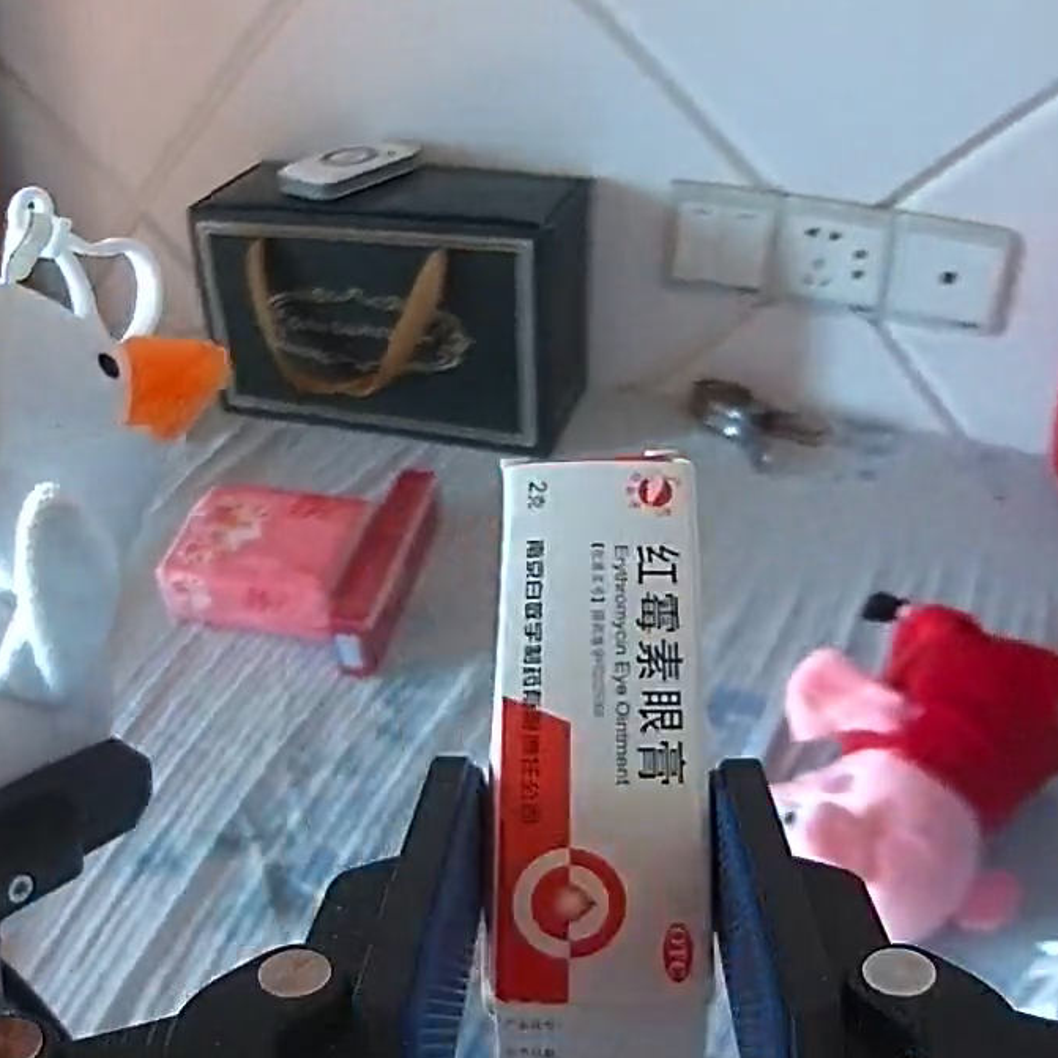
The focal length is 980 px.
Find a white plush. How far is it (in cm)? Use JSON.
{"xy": [41, 420], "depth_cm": 12.8}
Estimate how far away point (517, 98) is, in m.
0.65
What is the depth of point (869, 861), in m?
0.36
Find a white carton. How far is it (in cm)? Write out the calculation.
Position in the image: (601, 825)
Edge pixels: (494, 786), (705, 786)
Size in the image = 705 − 494 = 211 px
Real size ≈ 2.5 cm
Depth = focal length × real size / size in the image = 980 × 2.5 / 211 = 11.6 cm
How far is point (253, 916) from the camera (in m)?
0.41
